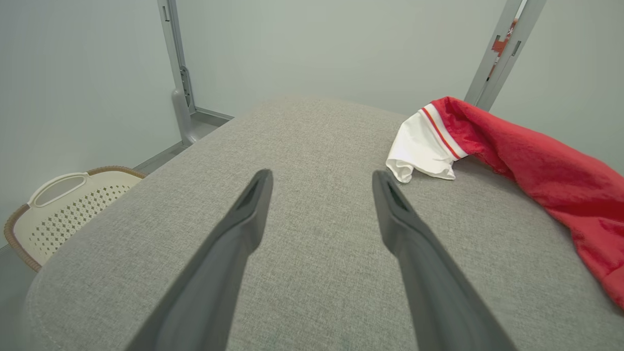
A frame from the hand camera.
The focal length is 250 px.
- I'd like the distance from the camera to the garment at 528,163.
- The distance between the lens and the garment at 528,163 is 25.5 centimeters.
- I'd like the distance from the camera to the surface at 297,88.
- The distance between the lens and the surface at 297,88 is 82.9 centimeters.
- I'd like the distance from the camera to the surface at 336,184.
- The distance between the lens and the surface at 336,184 is 27.4 centimeters.
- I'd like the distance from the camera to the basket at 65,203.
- The distance between the lens and the basket at 65,203 is 52.1 centimeters.
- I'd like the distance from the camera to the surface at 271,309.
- The distance between the lens and the surface at 271,309 is 18.0 centimeters.
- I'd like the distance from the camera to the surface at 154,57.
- The distance between the lens and the surface at 154,57 is 62.0 centimeters.
